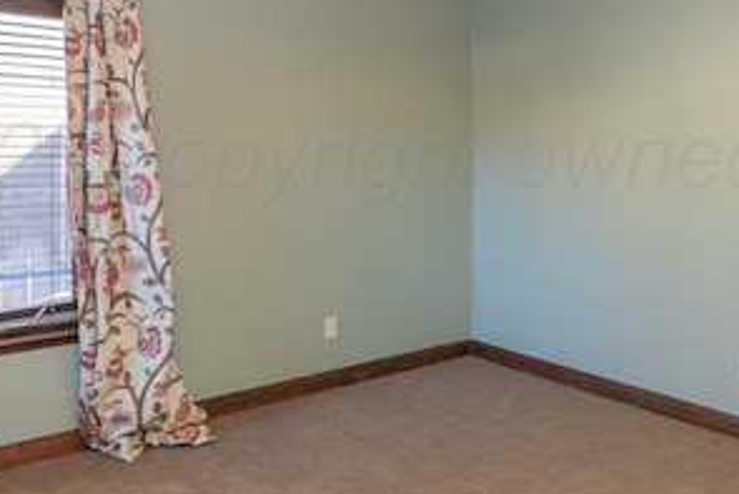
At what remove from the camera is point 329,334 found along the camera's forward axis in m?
4.40

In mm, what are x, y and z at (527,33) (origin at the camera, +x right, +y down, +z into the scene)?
(962, -1295, 4413)

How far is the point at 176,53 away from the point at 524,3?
6.76 feet

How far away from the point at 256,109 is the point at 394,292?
1.39 meters

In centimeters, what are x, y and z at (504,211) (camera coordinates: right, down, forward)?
(86, -23, 470)

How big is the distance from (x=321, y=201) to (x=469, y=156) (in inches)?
44.6

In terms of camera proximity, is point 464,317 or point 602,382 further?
point 464,317

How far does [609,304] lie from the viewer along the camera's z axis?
4080mm

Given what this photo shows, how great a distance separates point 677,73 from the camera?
3592 millimetres

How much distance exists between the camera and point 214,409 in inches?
157

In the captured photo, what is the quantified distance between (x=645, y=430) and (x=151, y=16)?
3.07 m

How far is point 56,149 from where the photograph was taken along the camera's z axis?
11.6 ft

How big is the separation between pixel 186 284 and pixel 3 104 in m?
1.14

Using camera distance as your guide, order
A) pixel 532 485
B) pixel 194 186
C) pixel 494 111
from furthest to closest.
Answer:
1. pixel 494 111
2. pixel 194 186
3. pixel 532 485

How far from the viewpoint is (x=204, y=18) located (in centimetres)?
380

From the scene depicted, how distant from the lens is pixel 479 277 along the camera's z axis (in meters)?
4.93

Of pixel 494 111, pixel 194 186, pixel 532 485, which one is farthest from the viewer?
pixel 494 111

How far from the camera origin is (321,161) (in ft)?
14.0

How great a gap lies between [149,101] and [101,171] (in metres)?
0.40

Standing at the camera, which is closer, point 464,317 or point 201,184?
point 201,184

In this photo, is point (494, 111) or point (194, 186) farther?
point (494, 111)

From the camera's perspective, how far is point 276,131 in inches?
161

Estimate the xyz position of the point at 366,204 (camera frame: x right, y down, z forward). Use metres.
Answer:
(0.00, -0.26, 4.47)
